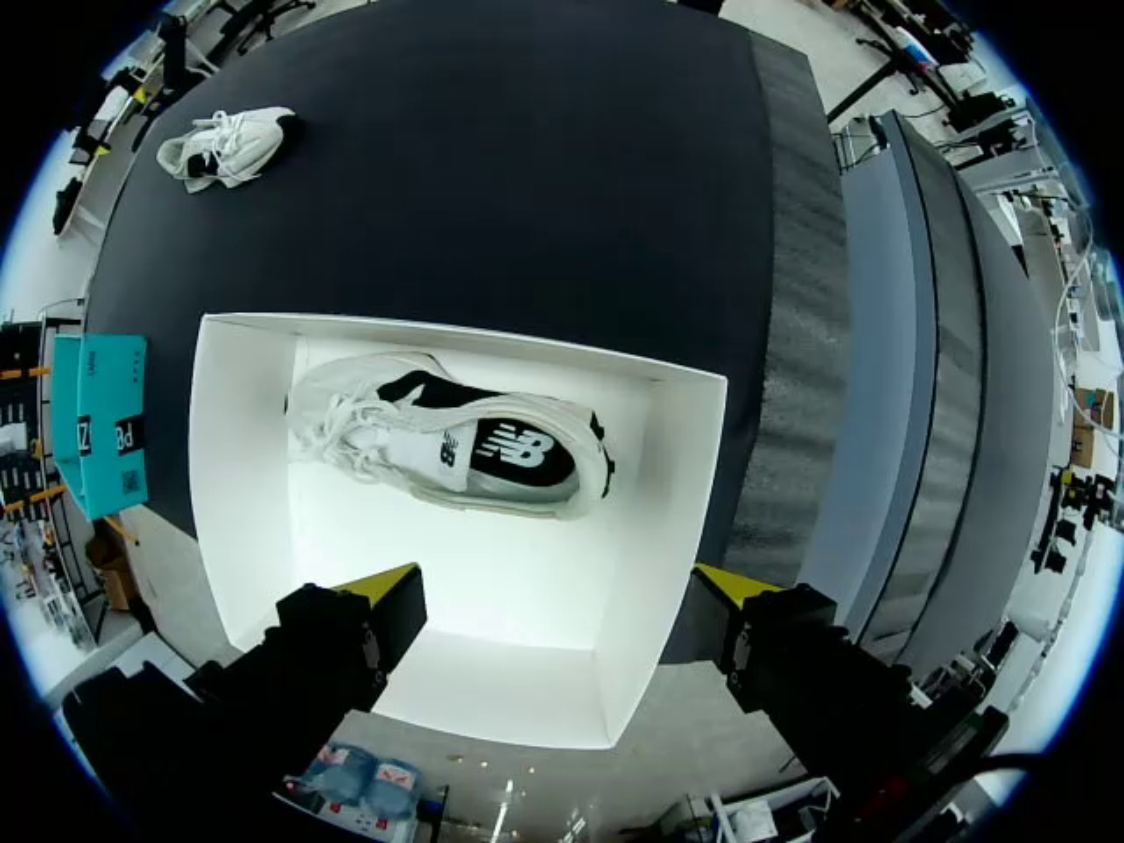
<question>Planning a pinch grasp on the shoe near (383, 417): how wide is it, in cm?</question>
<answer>8.7 cm.</answer>
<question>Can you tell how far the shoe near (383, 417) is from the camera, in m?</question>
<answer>0.243 m.</answer>
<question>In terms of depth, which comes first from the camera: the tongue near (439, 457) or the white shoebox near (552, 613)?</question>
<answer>The tongue.</answer>
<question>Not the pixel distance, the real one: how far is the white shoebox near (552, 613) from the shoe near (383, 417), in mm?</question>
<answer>255 mm.</answer>
